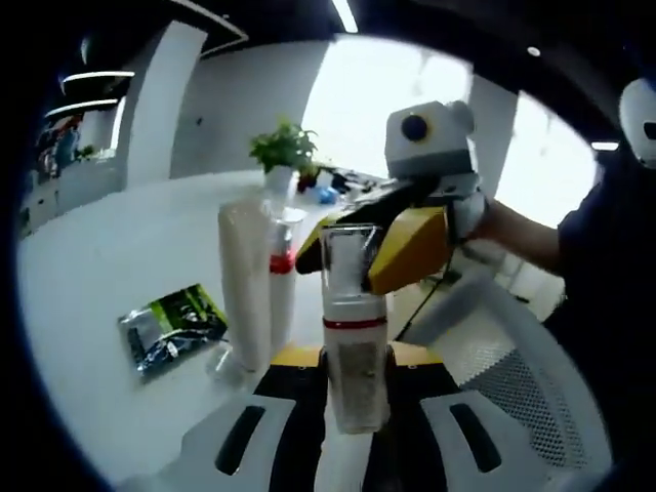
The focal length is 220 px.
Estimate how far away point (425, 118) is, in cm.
13.8
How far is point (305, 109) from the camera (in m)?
2.039
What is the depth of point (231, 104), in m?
1.960
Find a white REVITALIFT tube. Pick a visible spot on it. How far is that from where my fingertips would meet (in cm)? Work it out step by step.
Where the fingertips would meet: at (344, 336), depth ~ 12.4 cm
White REVITALIFT tube: at (354, 313), depth ~ 8.4 cm
Ahead = object depth - fingertip depth = 8.4 - 12.4 = -4.0 cm
Right of the fingertips ~ 0.5 cm
Down from the fingertips ~ -2.7 cm
Straight-line distance = sqrt(ahead**2 + right**2 + down**2) = sqrt((-4.0)**2 + 0.5**2 + (-2.7)**2) = 4.9 cm
